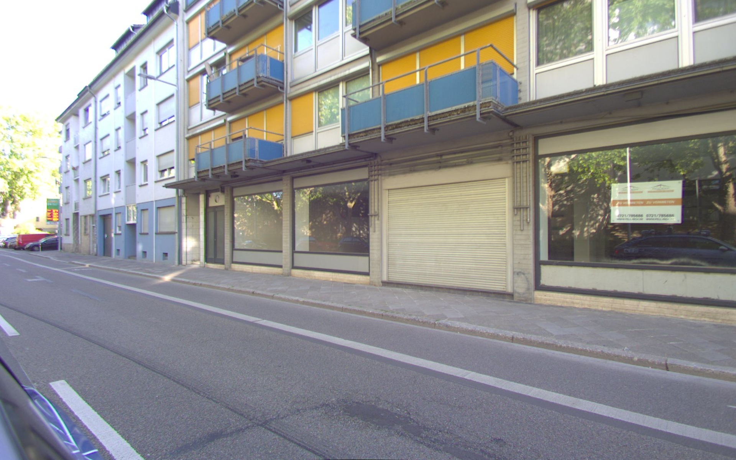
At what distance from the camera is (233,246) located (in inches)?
620

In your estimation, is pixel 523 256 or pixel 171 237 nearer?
pixel 523 256

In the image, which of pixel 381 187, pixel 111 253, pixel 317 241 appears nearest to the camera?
pixel 381 187

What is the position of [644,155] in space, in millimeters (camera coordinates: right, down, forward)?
(5657, -1431, 7663)

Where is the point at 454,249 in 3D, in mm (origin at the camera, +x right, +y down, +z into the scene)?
(2184, 488, 9096)

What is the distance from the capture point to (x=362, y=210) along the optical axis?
72.0ft

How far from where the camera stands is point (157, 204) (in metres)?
20.8

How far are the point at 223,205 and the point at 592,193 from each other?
546 inches

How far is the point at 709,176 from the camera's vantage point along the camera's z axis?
420 inches

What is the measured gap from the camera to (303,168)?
41.3 feet

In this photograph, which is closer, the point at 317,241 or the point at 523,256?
the point at 523,256

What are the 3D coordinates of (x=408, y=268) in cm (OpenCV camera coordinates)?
(119, 101, 989)

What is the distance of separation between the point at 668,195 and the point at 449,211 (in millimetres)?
4098

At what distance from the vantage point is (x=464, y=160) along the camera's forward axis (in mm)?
8710

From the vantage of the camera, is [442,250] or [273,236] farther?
[273,236]

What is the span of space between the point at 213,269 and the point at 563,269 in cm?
1396

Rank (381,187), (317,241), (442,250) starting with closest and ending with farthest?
(442,250)
(381,187)
(317,241)

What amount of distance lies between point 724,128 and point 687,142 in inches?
25.2

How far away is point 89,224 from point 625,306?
116 feet

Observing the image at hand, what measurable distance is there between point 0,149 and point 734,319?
102 metres

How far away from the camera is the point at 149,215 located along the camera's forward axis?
70.9 ft

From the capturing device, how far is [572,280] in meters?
7.36

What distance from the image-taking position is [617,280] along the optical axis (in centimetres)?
689
